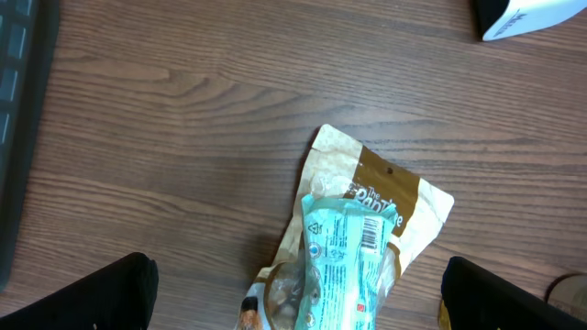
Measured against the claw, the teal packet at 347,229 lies right.
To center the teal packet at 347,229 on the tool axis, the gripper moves 4.4 cm right and 8.1 cm down.
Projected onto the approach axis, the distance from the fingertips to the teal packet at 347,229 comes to 12.5 cm.
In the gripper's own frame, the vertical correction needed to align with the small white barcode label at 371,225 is 7.9 cm down.
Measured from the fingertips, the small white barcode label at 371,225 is 16.3 cm away.
